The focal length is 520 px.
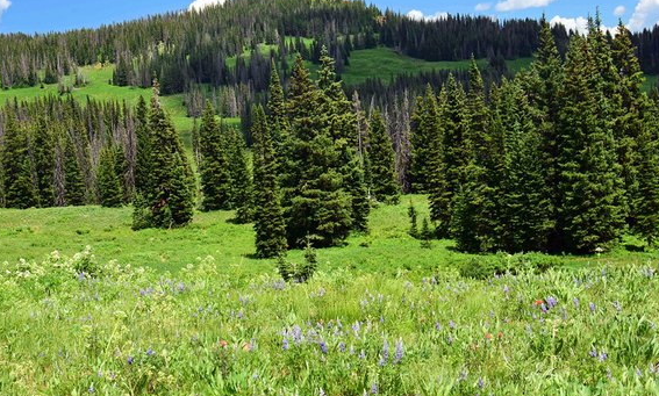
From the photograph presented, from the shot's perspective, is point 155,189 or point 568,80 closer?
point 568,80

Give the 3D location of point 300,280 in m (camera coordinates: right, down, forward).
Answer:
(-0.55, 1.55, 9.75)

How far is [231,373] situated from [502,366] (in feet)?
6.71

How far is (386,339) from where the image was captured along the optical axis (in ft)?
14.7

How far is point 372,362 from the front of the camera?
3992mm

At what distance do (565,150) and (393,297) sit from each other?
38.0 m

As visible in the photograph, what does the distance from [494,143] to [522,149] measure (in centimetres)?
319

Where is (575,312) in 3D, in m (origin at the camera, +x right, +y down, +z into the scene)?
(2.44, 1.14, 5.17)

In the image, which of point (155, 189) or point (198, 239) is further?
point (155, 189)

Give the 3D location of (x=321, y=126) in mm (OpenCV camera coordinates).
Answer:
(-716, -6327, 45804)

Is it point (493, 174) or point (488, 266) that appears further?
point (493, 174)

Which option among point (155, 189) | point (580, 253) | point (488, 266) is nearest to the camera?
point (488, 266)

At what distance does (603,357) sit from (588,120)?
39596 mm

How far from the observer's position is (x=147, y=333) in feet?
17.9

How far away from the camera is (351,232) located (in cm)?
5056

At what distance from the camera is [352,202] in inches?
2025

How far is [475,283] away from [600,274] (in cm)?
160

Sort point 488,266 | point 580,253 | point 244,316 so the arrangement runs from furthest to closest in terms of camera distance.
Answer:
1. point 580,253
2. point 488,266
3. point 244,316

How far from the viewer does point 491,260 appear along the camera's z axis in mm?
34855

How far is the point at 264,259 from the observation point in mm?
42156

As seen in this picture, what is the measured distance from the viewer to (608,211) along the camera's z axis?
129 ft

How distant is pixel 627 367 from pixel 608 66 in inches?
1993

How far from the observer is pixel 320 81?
51317mm
